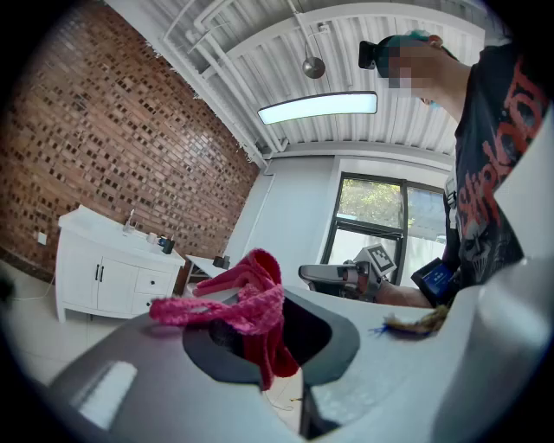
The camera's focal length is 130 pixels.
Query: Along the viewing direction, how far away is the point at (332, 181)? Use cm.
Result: 159.0
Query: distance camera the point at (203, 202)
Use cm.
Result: 153.9
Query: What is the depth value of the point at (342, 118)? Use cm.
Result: 133.9
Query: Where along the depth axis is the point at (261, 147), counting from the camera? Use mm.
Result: 2345
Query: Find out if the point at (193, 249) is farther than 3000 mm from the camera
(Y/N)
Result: N
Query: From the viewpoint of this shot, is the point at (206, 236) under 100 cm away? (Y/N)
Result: N
